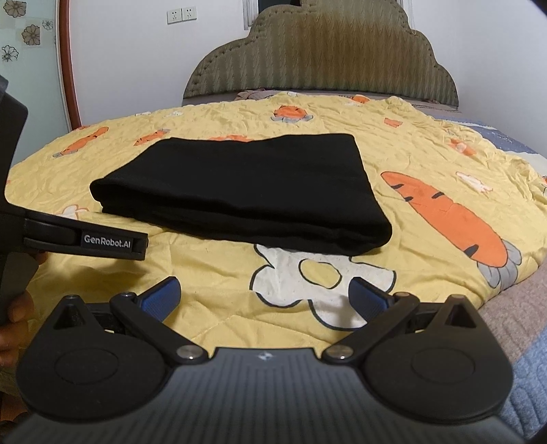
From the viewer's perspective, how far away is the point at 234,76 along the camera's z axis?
1289 millimetres

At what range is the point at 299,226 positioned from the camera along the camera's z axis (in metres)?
0.199

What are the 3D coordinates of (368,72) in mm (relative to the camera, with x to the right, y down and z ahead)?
(664, -962, 1382)

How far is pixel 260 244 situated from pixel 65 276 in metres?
0.177

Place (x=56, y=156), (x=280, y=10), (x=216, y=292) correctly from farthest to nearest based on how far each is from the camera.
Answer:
(x=280, y=10) → (x=56, y=156) → (x=216, y=292)

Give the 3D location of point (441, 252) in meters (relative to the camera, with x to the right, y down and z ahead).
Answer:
(0.154, 0.030, 0.186)

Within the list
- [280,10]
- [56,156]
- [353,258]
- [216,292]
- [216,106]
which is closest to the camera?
[216,292]

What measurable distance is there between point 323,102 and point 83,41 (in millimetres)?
1521

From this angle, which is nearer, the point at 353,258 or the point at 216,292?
the point at 216,292

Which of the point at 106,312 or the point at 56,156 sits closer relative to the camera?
the point at 106,312

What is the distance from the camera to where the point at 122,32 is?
101.9 centimetres

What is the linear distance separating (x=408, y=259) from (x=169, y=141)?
34.0cm

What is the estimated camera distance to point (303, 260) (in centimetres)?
18.9

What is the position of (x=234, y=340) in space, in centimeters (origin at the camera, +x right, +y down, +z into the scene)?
(-2.0, 7.3, 13.9)

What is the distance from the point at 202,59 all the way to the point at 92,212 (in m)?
1.316

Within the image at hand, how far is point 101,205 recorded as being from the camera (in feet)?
0.879

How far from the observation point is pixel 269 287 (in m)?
0.169

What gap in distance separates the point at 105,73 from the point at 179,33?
1.688ft

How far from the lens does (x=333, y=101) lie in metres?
0.771

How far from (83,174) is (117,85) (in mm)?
1264

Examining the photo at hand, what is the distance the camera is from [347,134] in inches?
13.89

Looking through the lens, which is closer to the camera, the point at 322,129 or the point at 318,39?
the point at 322,129

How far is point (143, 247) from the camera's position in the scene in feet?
0.511
